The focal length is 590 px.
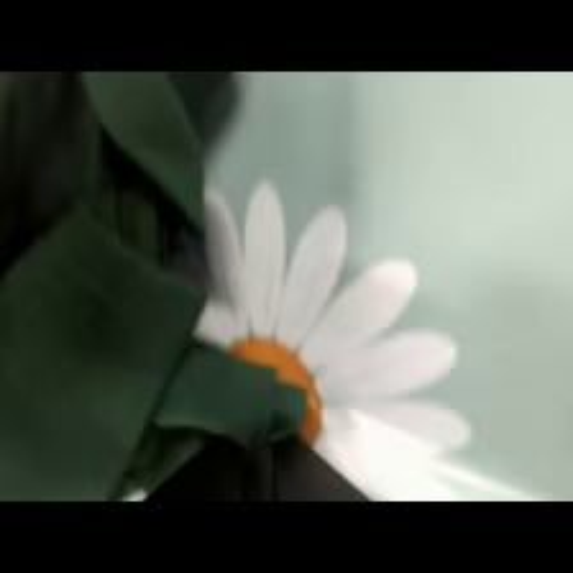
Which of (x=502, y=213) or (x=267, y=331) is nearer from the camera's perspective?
(x=502, y=213)

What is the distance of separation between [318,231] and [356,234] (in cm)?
1.1

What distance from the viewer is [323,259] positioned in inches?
6.05

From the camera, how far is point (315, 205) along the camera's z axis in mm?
151

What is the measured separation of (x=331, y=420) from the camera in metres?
0.167

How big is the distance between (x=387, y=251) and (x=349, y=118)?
33 mm

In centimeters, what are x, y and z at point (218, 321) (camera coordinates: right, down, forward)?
(-0.9, 0.1, 18.5)

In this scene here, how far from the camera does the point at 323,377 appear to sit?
165 millimetres

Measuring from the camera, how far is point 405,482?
0.157m

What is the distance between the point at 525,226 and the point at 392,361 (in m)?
0.046

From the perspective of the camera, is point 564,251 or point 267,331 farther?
point 267,331

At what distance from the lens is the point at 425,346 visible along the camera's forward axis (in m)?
0.142

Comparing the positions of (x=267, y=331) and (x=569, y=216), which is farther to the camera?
(x=267, y=331)

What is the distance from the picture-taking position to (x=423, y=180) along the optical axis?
0.430ft

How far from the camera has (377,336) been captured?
0.492ft

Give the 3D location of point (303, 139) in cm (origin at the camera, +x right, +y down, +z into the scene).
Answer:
(1.4, -4.5, 14.7)

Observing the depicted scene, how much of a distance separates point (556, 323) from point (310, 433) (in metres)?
0.073

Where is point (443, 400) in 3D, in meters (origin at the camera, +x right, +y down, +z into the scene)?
(0.048, 0.020, 0.143)

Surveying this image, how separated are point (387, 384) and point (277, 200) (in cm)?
5.7

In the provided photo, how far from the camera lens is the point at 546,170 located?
0.378ft

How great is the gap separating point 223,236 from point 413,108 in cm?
6.6
